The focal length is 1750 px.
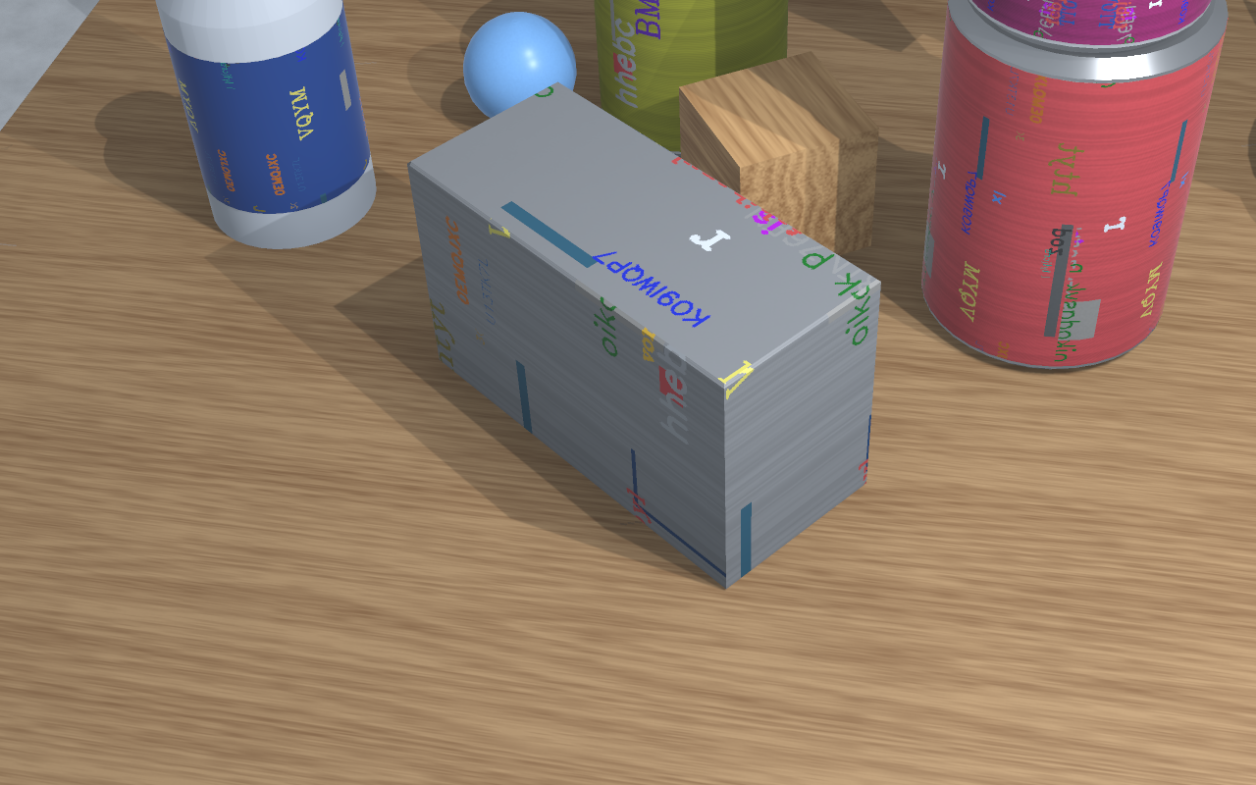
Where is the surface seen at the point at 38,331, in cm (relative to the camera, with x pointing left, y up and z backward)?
(18.8, 2.0, -55.8)

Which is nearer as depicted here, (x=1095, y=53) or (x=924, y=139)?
(x=1095, y=53)

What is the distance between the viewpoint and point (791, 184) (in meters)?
0.539

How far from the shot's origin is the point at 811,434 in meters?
0.458

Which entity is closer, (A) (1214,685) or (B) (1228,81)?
(A) (1214,685)

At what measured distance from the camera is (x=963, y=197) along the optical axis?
497mm

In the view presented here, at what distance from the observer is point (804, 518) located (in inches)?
18.87

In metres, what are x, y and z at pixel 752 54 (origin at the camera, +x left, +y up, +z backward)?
(-0.041, 0.112, -0.582)

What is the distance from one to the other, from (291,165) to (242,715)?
0.629ft

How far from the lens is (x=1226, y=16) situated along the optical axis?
46.6 cm

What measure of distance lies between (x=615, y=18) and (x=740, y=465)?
0.658 feet

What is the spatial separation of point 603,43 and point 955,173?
0.152 metres

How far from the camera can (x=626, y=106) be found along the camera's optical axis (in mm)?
600

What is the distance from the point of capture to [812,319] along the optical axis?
432 mm

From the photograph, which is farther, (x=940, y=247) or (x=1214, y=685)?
(x=940, y=247)

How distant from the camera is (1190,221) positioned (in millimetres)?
571
